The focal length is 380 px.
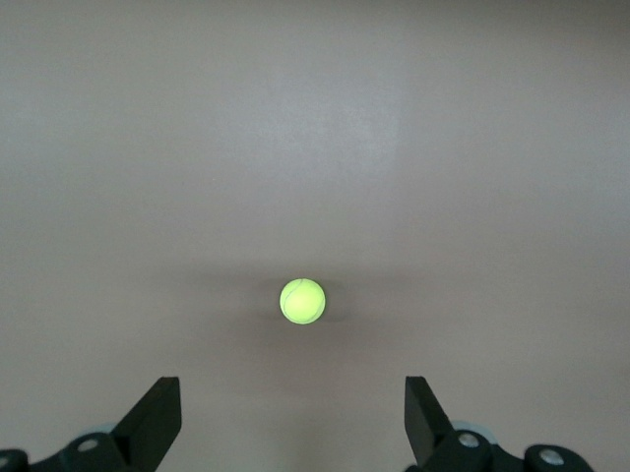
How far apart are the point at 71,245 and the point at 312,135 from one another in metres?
0.383

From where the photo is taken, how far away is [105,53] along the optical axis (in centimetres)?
51.1

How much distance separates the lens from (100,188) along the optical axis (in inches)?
21.30

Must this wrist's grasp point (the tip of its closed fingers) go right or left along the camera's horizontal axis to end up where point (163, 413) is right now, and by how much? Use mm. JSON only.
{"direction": "left", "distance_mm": 45}

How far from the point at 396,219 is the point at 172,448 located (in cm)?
51.1

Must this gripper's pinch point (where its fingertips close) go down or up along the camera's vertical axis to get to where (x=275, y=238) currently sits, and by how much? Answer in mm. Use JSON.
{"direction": "up", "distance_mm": 65}

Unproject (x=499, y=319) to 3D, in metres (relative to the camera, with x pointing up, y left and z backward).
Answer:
(-0.120, -0.275, -0.575)

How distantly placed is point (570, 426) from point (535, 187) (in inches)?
15.33

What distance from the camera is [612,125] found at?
52.9cm

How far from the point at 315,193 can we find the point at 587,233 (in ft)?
1.318

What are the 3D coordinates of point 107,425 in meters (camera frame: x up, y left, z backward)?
(-0.280, 0.317, -0.571)

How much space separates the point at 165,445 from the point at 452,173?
502 mm

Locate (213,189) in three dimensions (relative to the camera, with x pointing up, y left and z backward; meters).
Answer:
(0.073, 0.151, -0.548)

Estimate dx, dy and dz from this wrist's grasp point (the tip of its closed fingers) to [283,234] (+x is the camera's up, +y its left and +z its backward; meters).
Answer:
(0.071, 0.041, -0.395)

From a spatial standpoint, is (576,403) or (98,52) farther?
(576,403)

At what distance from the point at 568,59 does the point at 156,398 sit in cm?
62.9

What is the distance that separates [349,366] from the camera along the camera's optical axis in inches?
23.11

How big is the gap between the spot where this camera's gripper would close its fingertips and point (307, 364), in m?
0.442

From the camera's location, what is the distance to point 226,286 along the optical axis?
22.39 inches

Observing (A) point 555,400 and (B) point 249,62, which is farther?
(A) point 555,400

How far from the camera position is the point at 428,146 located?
0.533 meters

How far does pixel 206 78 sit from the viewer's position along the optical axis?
20.33 inches

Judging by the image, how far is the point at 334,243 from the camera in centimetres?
55.5

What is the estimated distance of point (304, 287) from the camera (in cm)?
53.8
